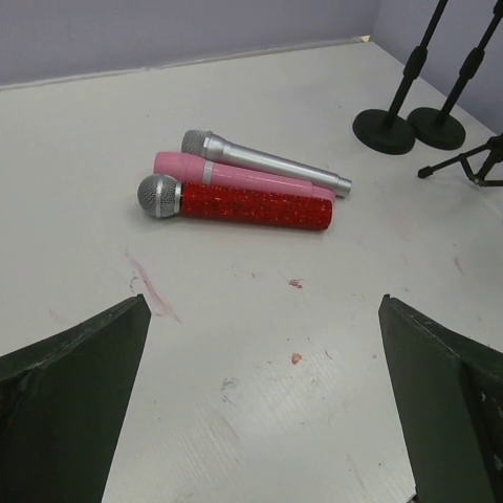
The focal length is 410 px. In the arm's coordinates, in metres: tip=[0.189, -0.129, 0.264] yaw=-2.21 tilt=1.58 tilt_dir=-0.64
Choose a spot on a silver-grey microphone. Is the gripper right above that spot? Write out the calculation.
Silver-grey microphone: pixel (204, 144)
Going straight down, the gripper lands at: (217, 472)
Gap right in the picture ~ -0.055 m
Gap up in the picture ~ 0.371 m
Picture right, in the arm's axes = (cos(yaw), sin(yaw)) = (cos(-2.21), sin(-2.21)) = (-0.597, -0.803)
Picture up, in the arm's axes = (-sin(yaw), cos(yaw)) = (0.803, -0.597)
Move = gap right * picture right + gap up * picture up = -0.055 * (-0.597, -0.803) + 0.371 * (0.803, -0.597) = (0.331, -0.177) m
Goal = tip + move = (0.189, -0.129) + (0.331, -0.177) = (0.520, -0.306) m
Distance to move = sqrt(0.331**2 + (-0.177)**2) = 0.375 m
Lined up (within 0.02 m)? 0.375 >= 0.02, so no
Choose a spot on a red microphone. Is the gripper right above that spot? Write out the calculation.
Red microphone: pixel (165, 198)
Going straight down, the gripper lands at: (217, 472)
Gap right in the picture ~ -0.087 m
Gap up in the picture ~ 0.267 m
Picture right, in the arm's axes = (cos(yaw), sin(yaw)) = (cos(-2.21), sin(-2.21)) = (-0.597, -0.803)
Picture up, in the arm's axes = (-sin(yaw), cos(yaw)) = (0.803, -0.597)
Move = gap right * picture right + gap up * picture up = -0.087 * (-0.597, -0.803) + 0.267 * (0.803, -0.597) = (0.266, -0.090) m
Goal = tip + move = (0.189, -0.129) + (0.266, -0.090) = (0.455, -0.219) m
Distance to move = sqrt(0.266**2 + (-0.090)**2) = 0.281 m
Lined up (within 0.02 m)? 0.281 >= 0.02, so no
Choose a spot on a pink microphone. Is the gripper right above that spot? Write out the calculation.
Pink microphone: pixel (190, 168)
Going straight down, the gripper lands at: (217, 472)
Gap right in the picture ~ -0.067 m
Gap up in the picture ~ 0.325 m
Picture right, in the arm's axes = (cos(yaw), sin(yaw)) = (cos(-2.21), sin(-2.21)) = (-0.597, -0.803)
Picture up, in the arm's axes = (-sin(yaw), cos(yaw)) = (0.803, -0.597)
Move = gap right * picture right + gap up * picture up = -0.067 * (-0.597, -0.803) + 0.325 * (0.803, -0.597) = (0.301, -0.140) m
Goal = tip + move = (0.189, -0.129) + (0.301, -0.140) = (0.490, -0.269) m
Distance to move = sqrt(0.301**2 + (-0.140)**2) = 0.332 m
Lined up (within 0.02 m)? 0.332 >= 0.02, so no
